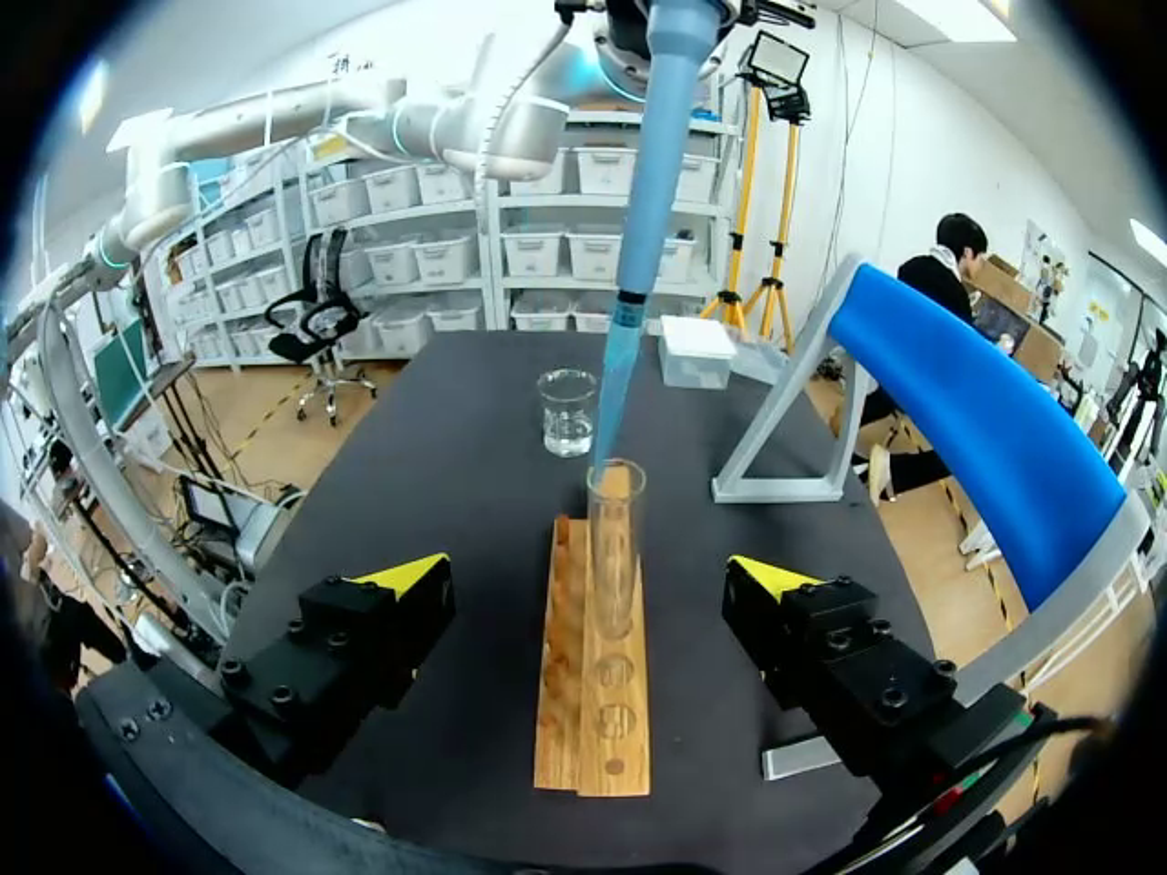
Q1. Please work out how wide the tip box is.
A1. 118 mm.

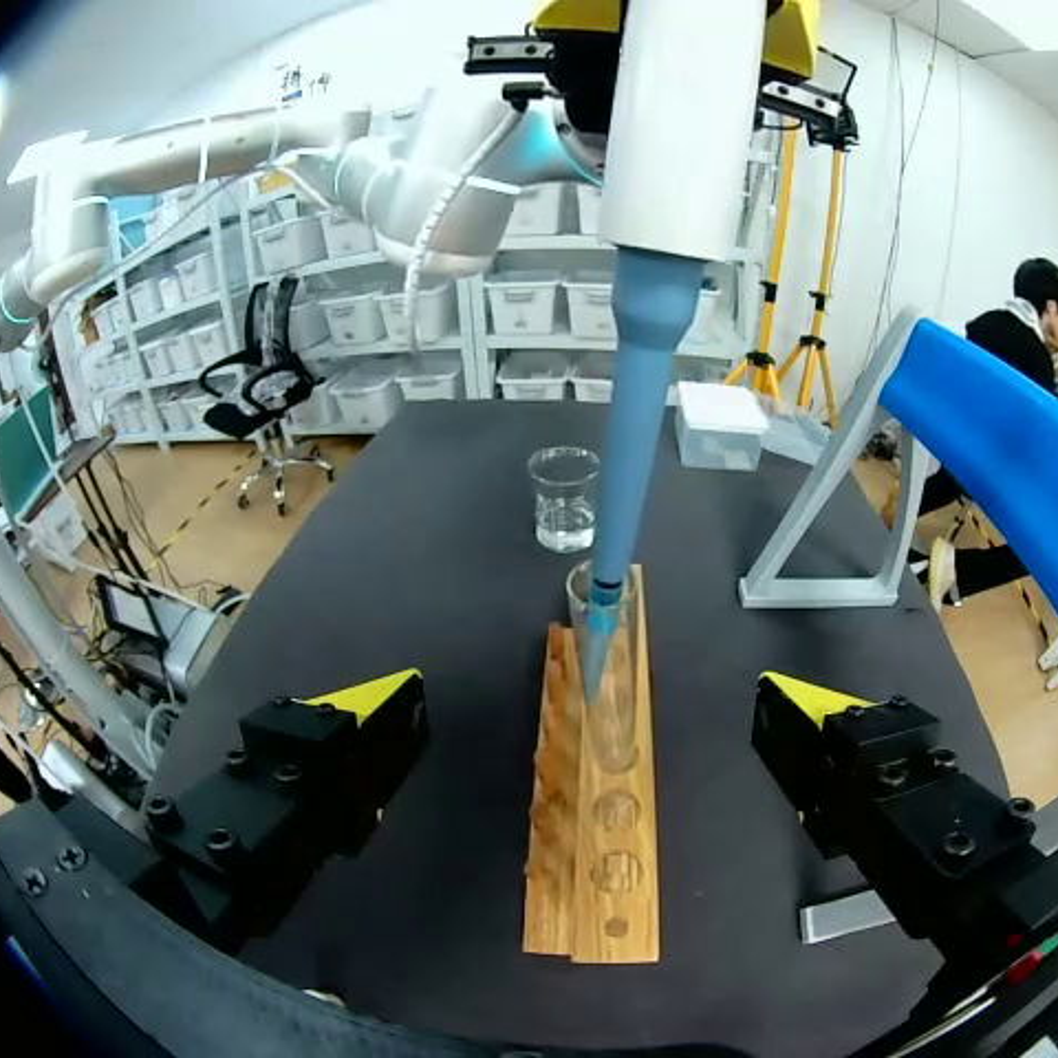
Q2. Please work out how wide the small white box is.
A2. 115 mm.

